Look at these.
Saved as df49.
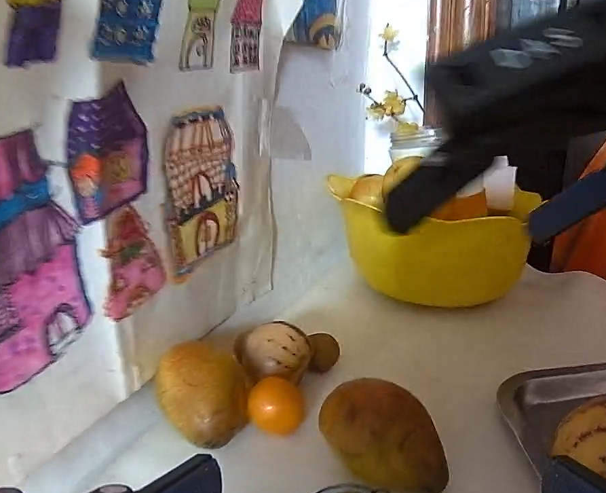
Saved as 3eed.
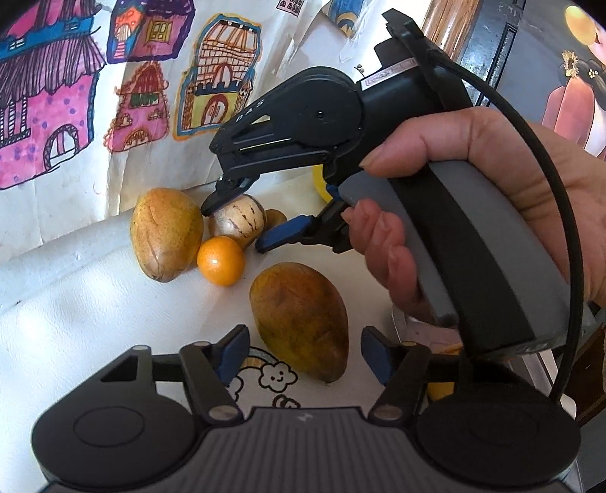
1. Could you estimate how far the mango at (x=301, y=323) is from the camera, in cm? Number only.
13.8
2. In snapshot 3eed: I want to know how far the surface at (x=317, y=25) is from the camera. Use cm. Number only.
22.9
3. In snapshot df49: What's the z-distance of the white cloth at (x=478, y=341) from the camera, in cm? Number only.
38.3
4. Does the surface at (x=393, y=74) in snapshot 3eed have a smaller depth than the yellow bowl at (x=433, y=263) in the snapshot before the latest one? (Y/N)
Y
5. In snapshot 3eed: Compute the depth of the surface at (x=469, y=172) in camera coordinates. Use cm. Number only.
9.0
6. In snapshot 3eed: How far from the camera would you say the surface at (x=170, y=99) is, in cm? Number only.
14.6
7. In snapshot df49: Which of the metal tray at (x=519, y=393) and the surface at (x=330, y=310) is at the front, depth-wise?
metal tray at (x=519, y=393)
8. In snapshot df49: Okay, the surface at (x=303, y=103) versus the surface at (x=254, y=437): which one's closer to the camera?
surface at (x=254, y=437)
